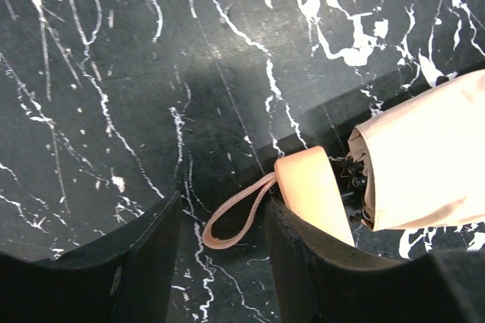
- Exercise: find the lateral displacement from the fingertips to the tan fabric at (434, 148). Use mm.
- It comes to 81 mm to the right.
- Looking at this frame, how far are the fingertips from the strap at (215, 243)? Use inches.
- The strap at (215, 243) is 1.0 in away.
